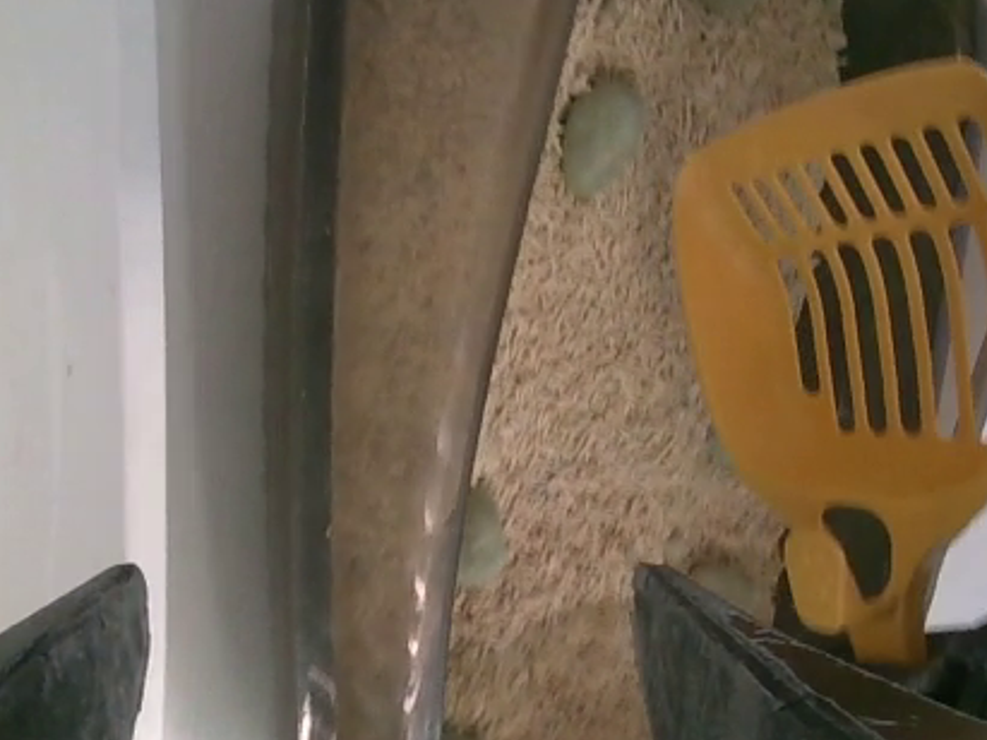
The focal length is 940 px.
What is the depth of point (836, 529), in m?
0.264
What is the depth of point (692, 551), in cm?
38.2
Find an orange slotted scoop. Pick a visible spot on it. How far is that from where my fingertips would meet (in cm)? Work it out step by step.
Where the fingertips would meet: pixel (387, 589), depth: about 14.9 cm
Orange slotted scoop: pixel (865, 236), depth: about 25.5 cm
Forward = object depth - fingertip depth = 25.5 - 14.9 = 10.6 cm
Right of the fingertips: about 13.0 cm
Down from the fingertips: about -8.3 cm
Distance = sqrt(forward^2 + right^2 + down^2) = sqrt(10.6^2 + 13.0^2 + (-8.3)^2) = 18.7 cm
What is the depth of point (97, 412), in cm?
18.3
